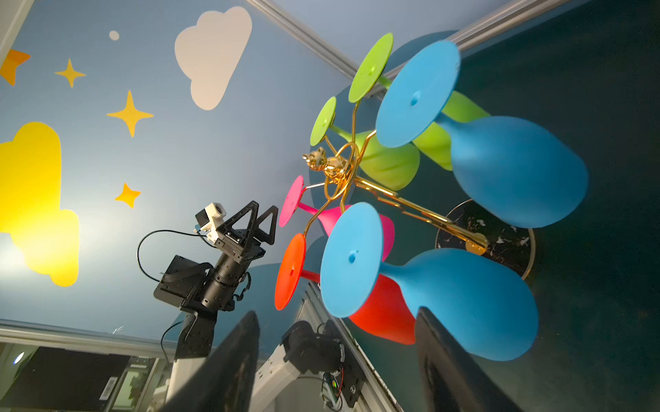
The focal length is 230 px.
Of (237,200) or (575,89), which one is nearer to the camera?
(575,89)

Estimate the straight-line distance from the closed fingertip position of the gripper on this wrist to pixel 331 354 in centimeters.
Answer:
55.2

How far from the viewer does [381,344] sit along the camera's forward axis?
498 millimetres

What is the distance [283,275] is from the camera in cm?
26.6

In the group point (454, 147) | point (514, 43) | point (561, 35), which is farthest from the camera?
point (514, 43)

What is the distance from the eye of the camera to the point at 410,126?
159 mm

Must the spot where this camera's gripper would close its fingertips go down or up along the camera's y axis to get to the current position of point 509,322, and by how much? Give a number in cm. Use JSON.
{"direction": "down", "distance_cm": 4.5}

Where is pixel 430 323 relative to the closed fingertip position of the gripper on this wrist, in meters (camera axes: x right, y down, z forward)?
(0.035, -0.006, -0.014)

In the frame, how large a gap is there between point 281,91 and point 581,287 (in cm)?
80.0

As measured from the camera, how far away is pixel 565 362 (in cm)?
26.4

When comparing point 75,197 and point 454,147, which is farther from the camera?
point 75,197

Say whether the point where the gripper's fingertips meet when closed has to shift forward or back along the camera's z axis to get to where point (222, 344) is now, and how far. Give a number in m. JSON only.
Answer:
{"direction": "back", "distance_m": 0.019}

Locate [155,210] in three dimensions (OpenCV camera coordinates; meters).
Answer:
(-0.516, 0.058, 0.674)

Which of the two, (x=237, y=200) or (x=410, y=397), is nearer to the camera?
(x=410, y=397)

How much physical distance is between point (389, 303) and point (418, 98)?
0.212 meters

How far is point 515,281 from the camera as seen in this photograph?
194 millimetres

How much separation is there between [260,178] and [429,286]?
27.03 inches

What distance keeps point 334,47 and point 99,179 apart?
0.774 meters

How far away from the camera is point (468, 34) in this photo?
0.484 meters

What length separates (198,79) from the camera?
68.2cm

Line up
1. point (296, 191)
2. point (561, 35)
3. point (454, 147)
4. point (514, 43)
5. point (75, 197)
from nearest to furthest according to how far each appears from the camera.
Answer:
point (454, 147) < point (296, 191) < point (561, 35) < point (514, 43) < point (75, 197)

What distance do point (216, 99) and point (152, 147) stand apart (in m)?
0.218

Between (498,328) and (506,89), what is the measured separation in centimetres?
44.8

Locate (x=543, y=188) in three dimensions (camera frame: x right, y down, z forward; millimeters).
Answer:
(173, 0, 190)

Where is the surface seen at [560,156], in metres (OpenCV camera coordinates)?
(0.186, -0.025, 0.189)

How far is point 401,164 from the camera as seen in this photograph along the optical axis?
0.375 m

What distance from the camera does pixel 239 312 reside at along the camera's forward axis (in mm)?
801
